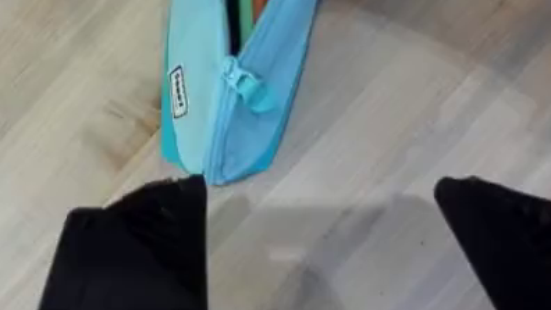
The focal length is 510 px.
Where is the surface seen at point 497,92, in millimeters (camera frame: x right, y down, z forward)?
(146, -42, 359)

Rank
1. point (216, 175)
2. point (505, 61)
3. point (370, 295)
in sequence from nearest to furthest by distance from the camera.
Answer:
point (216, 175), point (370, 295), point (505, 61)

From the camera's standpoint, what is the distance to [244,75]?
0.27 meters

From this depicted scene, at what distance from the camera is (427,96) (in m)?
0.36

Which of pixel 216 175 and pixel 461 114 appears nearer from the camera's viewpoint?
pixel 216 175

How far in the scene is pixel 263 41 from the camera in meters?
0.28

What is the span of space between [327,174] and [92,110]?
18.2 cm

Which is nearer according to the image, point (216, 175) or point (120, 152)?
point (216, 175)

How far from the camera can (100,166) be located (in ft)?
1.20

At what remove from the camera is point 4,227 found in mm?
360

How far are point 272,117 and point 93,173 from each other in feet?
0.47

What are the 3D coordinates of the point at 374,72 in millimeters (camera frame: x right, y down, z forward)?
(68, -57, 366)

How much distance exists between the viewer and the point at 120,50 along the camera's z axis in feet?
1.25

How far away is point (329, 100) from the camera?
0.36 m

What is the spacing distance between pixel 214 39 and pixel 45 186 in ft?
0.60

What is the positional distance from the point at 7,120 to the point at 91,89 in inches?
2.84

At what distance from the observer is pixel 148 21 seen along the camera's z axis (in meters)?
0.38
